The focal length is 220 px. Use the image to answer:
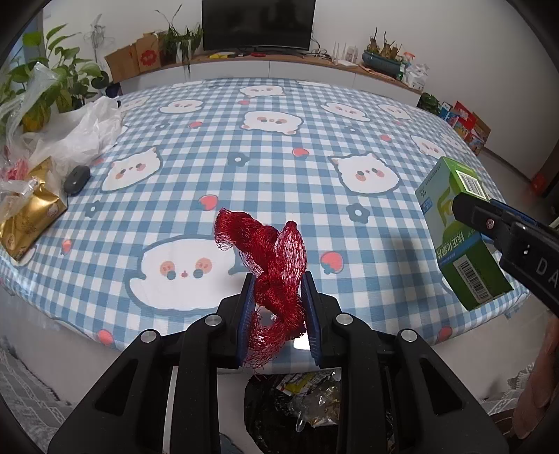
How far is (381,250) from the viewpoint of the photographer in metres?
0.209

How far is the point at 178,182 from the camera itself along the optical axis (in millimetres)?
241

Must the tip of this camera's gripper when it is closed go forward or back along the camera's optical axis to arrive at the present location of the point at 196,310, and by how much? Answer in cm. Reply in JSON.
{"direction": "forward", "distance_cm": 3.3}

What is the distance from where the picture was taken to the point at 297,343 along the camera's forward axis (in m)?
0.155

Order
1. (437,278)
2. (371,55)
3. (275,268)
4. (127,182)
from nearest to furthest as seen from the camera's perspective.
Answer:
(275,268) → (437,278) → (127,182) → (371,55)

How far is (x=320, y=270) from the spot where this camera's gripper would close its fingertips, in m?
0.074

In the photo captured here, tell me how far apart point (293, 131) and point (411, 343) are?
0.325m

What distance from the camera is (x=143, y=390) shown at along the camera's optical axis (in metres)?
0.038

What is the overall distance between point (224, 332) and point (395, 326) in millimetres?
168

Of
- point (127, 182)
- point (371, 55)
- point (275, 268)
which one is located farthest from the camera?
point (371, 55)

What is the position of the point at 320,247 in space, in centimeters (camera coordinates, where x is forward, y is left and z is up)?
(20.6, -4.2, -1.8)

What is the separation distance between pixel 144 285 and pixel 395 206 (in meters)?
0.297

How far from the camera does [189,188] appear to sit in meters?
0.236

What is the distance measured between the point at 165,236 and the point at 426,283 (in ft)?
0.928

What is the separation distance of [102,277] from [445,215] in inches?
12.30

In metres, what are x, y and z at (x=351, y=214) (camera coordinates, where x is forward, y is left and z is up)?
(0.231, -0.083, 0.016)

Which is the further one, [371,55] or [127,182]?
[371,55]

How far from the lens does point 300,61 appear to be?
105.4 centimetres

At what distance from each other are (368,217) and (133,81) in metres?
1.747

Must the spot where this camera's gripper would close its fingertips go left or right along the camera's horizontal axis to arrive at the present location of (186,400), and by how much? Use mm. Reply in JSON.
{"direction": "left", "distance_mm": 23}

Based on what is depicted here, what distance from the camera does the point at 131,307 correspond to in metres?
0.155

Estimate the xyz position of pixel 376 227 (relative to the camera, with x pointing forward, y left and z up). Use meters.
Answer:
(0.224, -0.111, 0.002)

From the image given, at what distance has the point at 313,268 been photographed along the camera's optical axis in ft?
0.634

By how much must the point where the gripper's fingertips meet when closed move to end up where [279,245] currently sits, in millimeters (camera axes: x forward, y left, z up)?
(-16, -1, 26)

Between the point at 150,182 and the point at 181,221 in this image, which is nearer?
the point at 181,221

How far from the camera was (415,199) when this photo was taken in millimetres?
257

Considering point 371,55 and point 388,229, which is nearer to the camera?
point 388,229
